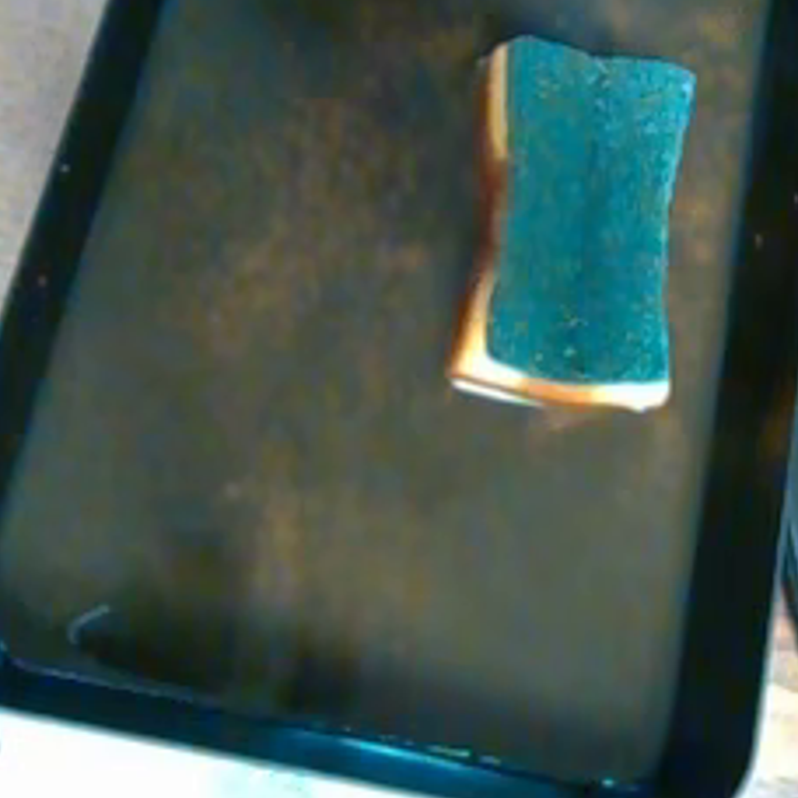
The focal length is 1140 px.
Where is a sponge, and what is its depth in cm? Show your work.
Location: (561, 344)
Opposite edges: (557, 403), (596, 59)
Apparent size = sqrt((596 - 557)^2 + (403 - 59)^2) = 346 px
Actual size ≈ 9.2 cm
Distance = focal length * actual size / apparent size = 1140 * 9.2 / 346 = 30.3 cm
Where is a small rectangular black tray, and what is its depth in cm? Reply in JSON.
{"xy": [295, 561], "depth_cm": 28.4}
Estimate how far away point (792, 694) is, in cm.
30.4
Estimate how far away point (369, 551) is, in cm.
28.8
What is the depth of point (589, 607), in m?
0.296
